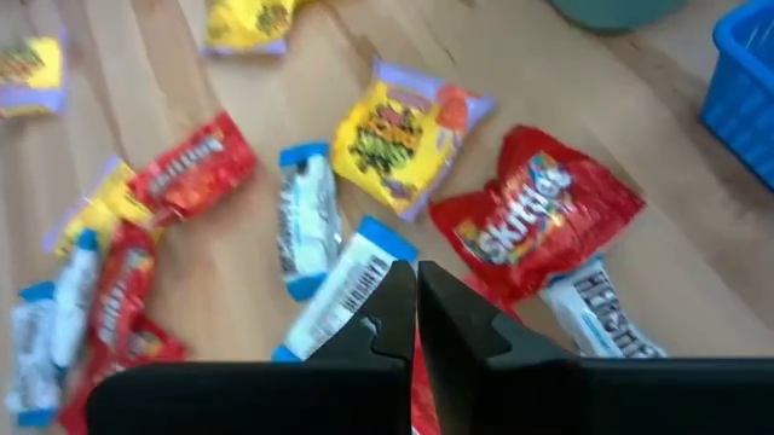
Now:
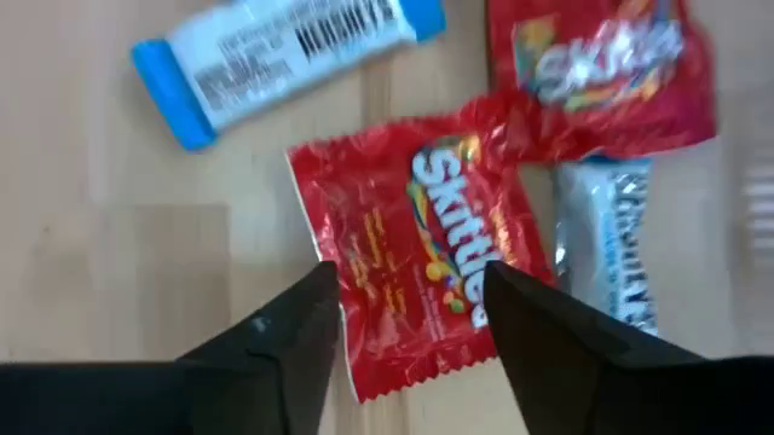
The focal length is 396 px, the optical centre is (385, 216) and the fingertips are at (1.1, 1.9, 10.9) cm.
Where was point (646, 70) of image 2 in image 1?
[546, 211]
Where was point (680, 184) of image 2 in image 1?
[642, 253]
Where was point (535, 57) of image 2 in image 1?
[476, 242]
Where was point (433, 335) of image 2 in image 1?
out of view
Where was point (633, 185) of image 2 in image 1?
[594, 283]
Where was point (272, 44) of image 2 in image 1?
[332, 319]
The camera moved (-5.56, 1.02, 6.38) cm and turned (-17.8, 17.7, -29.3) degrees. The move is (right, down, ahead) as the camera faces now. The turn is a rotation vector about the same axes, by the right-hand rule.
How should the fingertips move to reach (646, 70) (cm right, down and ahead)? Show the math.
Same point in image 1: (546, 211)
Lens distortion: small
With the camera's turn undone = (546, 211) rotated by (17.8, -17.7, 29.3) degrees = (435, 141)
Parallax in x = 435 - 646 = -211 px
Pixels from centre = 435 - 385 = 50 px
Depth = (focal length * move right - pixels from centre * move ahead) / parallax = (396 * (-5.56) - 50 * 6.38) / (-211) = (-2201.76 - 319) / (-211) = -2520.76 / (-211) = 11.9 cm
Right of the camera: about 8.0 cm
Down from the camera: about -4.5 cm
From the fingertips = (right, down, depth) - fingertips = (8.0, -4.5, 11.9) - (1.1, 1.9, 10.9) = (6.9, -6.4, 1.0) cm
Between the fingers? no
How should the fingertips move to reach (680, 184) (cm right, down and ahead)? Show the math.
Same point in image 1: (642, 253)
Lens distortion: small
With the camera's turn undone = (642, 253) rotated by (17.8, -17.7, 29.3) degrees = (480, 213)
Parallax in x = 480 - 680 = -200 px
Pixels from centre = 480 - 385 = 95 px
Depth = (focal length * move right - pixels from centre * move ahead) / parallax = (396 * (-5.56) - 95 * 6.38) / (-200) = (-2201.76 - 606.1) / (-200) = -2807.86 / (-200) = 14.0 cm
Right of the camera = (x - centre x) * depth / focal length = (680 - 385) * 14.0 / 396 = 10.4 cm
Down from the camera = (y - centre y) * depth / focal length = (184 - 216) * 14.0 / 396 = -1.1 cm
From the fingertips = (right, down, depth) - fingertips = (10.4, -1.1, 14.0) - (1.1, 1.9, 10.9) = (9.3, -3.0, 3.1) cm
Between the fingers? no
